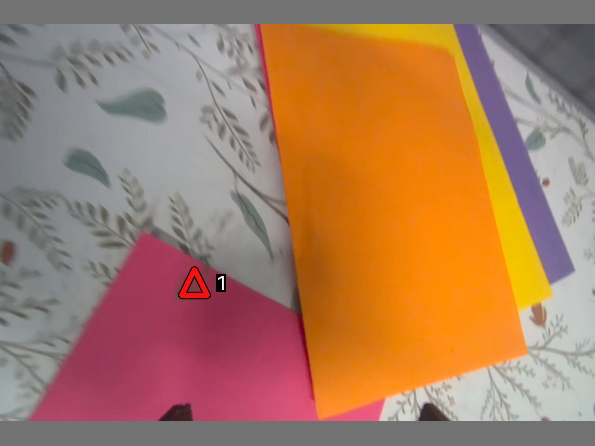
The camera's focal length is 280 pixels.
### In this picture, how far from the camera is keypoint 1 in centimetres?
14.2cm

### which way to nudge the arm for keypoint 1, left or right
left

